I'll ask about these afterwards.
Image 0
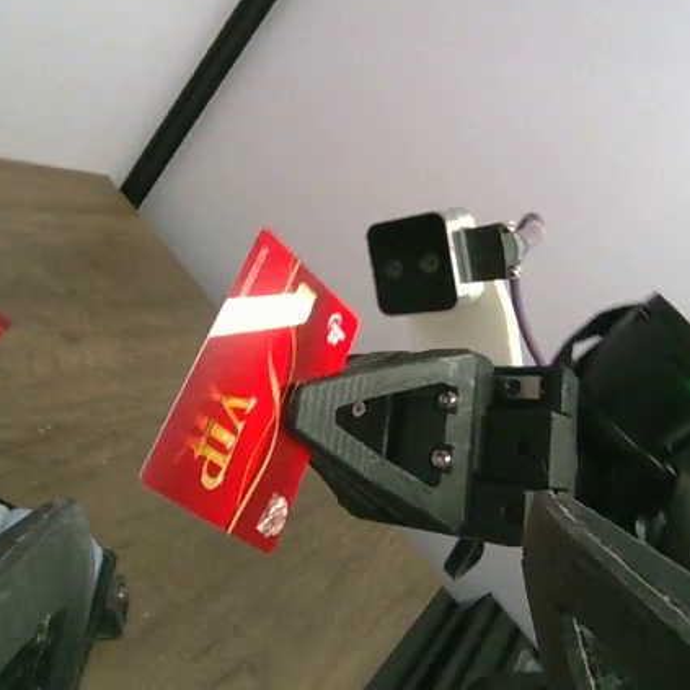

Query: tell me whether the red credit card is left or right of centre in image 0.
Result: left
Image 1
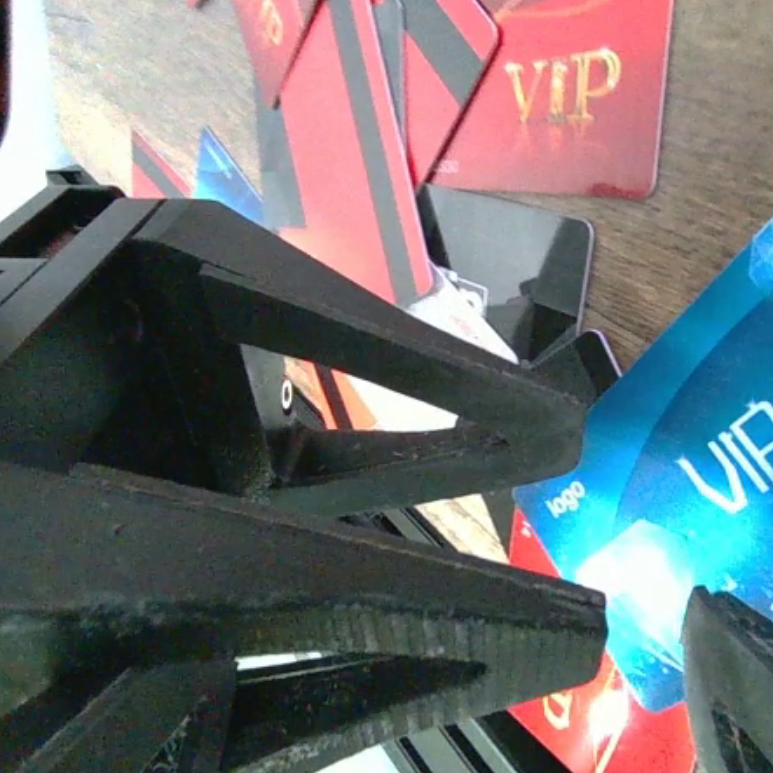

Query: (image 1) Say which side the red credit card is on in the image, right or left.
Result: right
